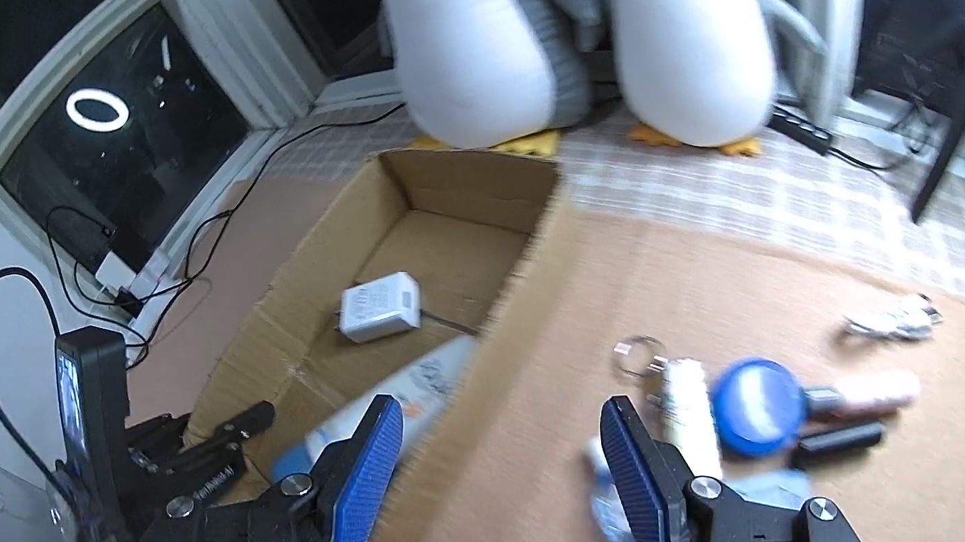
The cardboard box at 481,226 — depth?
Approximately 304 millimetres.

Quick question, how long is the white charger block at 379,309?
Approximately 56 millimetres.

I'd like to know which is nearer the camera: the blue round lid at 756,394 or the white charger block at 379,309.
The blue round lid.

